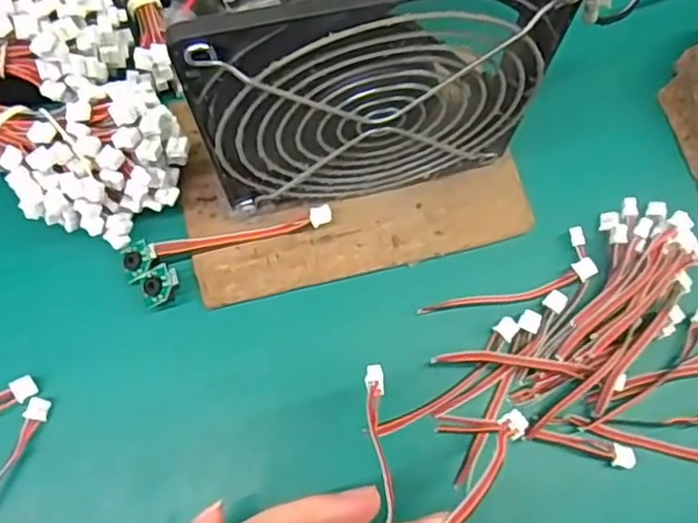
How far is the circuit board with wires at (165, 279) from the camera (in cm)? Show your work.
Opposite edges: (142, 295), (326, 203)
Actual size ~ 8.5 cm
Size in the image = sqrt((326 - 142)**2 + (295 - 203)**2) = 206 px
Focal length ~ 660 px
Depth = focal length * actual size / size in the image = 660 * 8.5 / 206 = 27.2 cm
